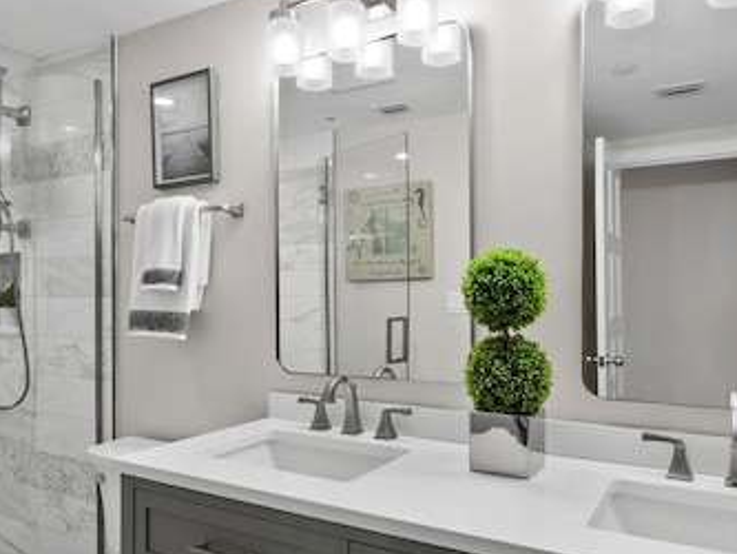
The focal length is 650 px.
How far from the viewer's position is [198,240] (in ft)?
7.21

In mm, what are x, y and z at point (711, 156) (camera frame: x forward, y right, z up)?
(1470, 769, 268)

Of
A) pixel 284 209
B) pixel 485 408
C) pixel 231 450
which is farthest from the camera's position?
pixel 284 209

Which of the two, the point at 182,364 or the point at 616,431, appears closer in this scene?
the point at 616,431

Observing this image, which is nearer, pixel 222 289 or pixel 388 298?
pixel 388 298

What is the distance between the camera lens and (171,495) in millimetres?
1495

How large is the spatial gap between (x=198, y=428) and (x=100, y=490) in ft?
1.47

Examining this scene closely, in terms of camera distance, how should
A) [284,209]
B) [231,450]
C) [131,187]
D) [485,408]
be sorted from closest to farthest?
[485,408], [231,450], [284,209], [131,187]

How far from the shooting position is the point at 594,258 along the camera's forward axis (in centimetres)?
158

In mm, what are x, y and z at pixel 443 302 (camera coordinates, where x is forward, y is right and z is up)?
(1807, 209, -73)

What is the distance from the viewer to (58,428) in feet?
8.33

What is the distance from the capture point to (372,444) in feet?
5.65

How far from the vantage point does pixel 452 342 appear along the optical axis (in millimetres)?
1789

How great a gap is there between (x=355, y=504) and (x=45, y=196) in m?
1.93

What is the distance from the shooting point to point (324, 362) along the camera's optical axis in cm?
200

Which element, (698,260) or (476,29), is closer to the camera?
(698,260)

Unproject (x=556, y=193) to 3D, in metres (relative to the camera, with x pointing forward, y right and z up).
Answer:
(1.65, 0.47, 0.21)

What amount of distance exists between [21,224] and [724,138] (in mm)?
2324

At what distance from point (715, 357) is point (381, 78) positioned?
3.81ft

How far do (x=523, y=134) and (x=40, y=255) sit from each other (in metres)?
1.88

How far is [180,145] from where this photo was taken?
2.35 m

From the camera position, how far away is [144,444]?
2.32 meters

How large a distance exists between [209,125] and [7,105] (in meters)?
0.84
